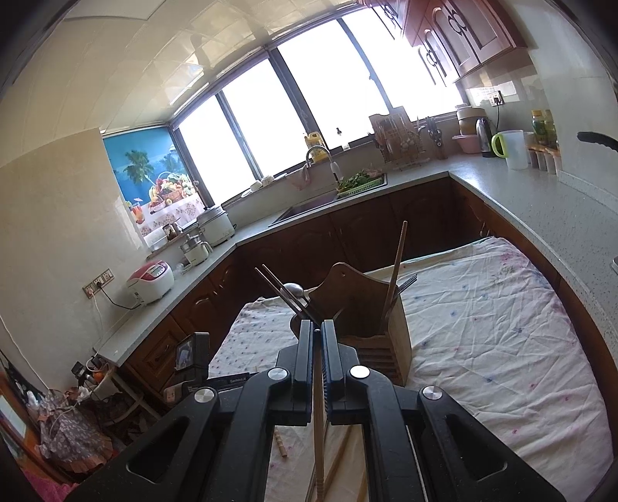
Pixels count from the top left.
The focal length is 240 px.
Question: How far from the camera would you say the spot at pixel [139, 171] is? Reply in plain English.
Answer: The estimated depth of the spot at pixel [139, 171] from the camera is 1.59 m.

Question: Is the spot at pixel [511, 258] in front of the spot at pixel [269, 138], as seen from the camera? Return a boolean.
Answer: true

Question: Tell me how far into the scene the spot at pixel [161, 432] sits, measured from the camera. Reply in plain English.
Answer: In camera coordinates, the spot at pixel [161, 432] has a depth of 0.04 m.

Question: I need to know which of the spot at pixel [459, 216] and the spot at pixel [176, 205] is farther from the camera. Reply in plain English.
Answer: Checking the spot at pixel [459, 216] against the spot at pixel [176, 205], the farther from the camera turns out to be the spot at pixel [176, 205].

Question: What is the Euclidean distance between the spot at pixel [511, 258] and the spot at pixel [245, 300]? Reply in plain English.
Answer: The segment joining the spot at pixel [511, 258] and the spot at pixel [245, 300] has a length of 1.52 m.

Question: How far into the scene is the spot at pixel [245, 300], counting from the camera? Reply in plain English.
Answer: In camera coordinates, the spot at pixel [245, 300] has a depth of 1.59 m.

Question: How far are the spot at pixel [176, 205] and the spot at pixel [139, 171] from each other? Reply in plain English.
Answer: Taking depth into account, the spot at pixel [176, 205] and the spot at pixel [139, 171] are 0.52 m apart.

